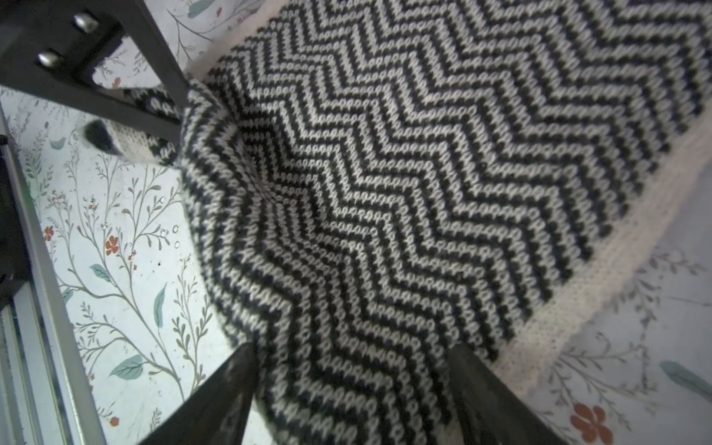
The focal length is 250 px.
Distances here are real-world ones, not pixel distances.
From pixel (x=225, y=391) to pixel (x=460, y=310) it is 93 mm.
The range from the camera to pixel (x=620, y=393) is 102 mm.
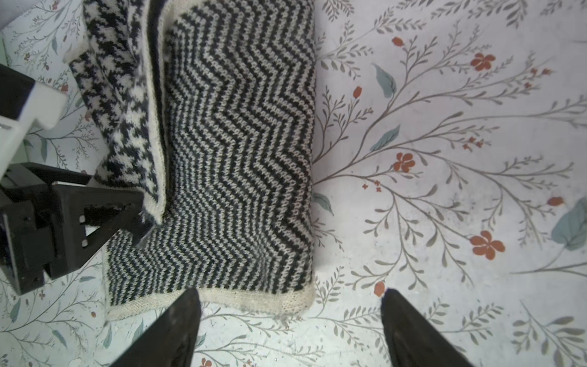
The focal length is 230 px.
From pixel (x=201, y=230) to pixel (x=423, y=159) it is 202 mm.
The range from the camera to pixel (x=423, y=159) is 184 mm.
